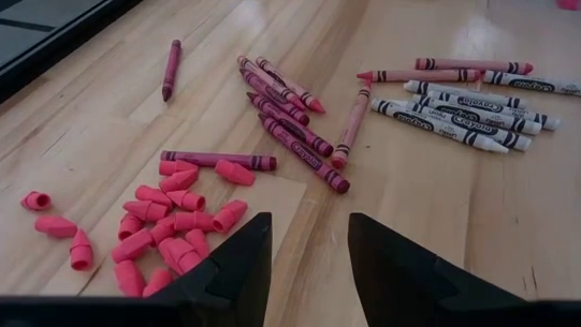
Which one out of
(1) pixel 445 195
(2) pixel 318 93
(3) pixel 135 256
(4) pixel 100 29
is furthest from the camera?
(4) pixel 100 29

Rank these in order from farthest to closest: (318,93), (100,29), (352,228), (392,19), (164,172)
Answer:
(100,29) → (392,19) → (318,93) → (164,172) → (352,228)

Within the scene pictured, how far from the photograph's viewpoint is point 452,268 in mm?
70

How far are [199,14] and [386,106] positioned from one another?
255 mm

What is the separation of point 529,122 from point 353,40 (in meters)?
0.164

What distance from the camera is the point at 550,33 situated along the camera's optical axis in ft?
1.013

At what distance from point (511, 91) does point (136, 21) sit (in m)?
0.379

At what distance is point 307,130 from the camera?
0.788ft

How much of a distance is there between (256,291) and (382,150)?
0.580 ft

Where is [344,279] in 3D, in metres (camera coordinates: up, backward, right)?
(-0.059, -0.176, 0.027)

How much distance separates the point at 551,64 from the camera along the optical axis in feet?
0.918

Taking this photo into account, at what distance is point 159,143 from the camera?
25.3 centimetres

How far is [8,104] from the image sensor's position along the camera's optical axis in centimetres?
30.2

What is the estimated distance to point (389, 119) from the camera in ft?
0.827

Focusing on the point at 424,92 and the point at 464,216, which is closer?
the point at 464,216

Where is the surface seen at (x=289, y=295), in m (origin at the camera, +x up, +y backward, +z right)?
(-0.066, -0.172, -0.001)

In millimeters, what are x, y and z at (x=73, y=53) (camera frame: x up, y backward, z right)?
(115, -355, -226)

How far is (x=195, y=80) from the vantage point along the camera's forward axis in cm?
30.3

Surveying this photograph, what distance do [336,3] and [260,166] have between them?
0.245 meters

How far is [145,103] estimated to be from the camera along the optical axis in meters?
0.287

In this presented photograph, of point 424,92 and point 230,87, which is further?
point 230,87

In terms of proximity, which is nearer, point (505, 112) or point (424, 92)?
point (505, 112)

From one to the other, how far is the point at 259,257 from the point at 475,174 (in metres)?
0.183
